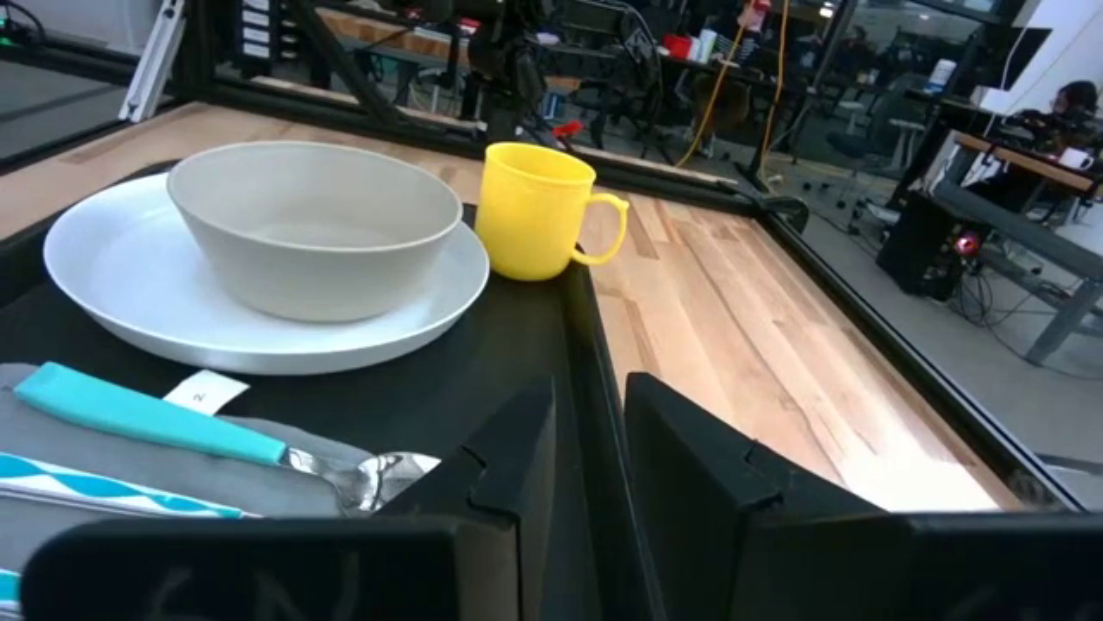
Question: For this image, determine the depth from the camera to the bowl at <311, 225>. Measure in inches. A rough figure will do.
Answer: Looks like 17 in.

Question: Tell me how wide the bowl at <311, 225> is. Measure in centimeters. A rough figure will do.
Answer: I'd say 14 cm.

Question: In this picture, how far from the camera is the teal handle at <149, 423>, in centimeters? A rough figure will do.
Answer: 24 cm from the camera.

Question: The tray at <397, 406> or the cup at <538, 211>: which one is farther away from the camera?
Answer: The cup is deeper.

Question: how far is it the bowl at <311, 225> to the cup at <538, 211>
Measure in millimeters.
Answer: Looks like 175 mm.

